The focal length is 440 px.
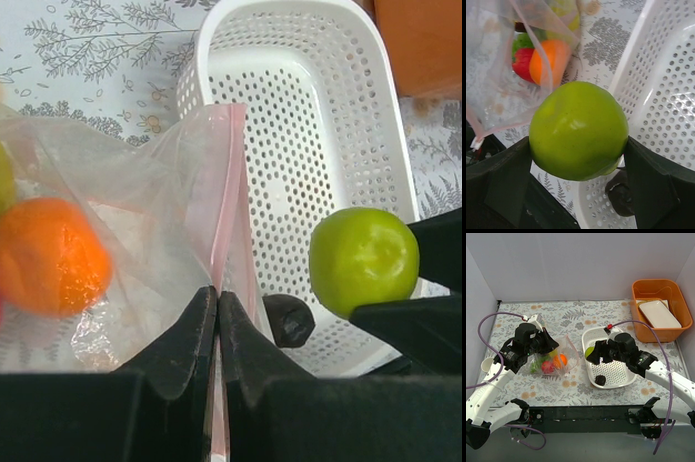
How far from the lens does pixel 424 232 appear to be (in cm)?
30.7

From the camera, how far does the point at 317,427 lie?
0.03 metres

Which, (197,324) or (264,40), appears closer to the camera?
(197,324)

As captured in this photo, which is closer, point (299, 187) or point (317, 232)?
point (317, 232)

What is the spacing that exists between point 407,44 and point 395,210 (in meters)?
0.21

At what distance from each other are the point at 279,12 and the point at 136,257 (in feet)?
0.84

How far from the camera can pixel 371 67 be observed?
0.46m

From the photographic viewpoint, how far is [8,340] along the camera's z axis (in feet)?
1.04

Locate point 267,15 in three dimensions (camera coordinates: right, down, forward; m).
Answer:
(0.032, -0.192, 0.393)

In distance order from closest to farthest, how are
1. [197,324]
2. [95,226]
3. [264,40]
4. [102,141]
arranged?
[197,324] < [95,226] < [102,141] < [264,40]

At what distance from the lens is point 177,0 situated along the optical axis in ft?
1.38

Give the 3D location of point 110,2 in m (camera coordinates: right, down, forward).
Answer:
(-0.105, -0.199, 0.381)

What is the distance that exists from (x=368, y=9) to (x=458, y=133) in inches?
10.18

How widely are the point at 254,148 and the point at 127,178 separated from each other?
0.514 feet

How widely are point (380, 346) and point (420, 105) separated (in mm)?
378

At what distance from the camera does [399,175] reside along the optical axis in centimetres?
47.9

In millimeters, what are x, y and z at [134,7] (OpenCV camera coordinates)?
(-86, -201, 394)

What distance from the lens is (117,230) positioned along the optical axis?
1.072ft

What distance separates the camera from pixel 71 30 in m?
0.36

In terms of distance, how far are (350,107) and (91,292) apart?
1.162 ft

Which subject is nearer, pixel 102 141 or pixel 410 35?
pixel 102 141

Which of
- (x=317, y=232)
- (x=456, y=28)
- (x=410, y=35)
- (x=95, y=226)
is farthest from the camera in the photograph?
(x=410, y=35)

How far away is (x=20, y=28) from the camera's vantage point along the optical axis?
13.32 inches
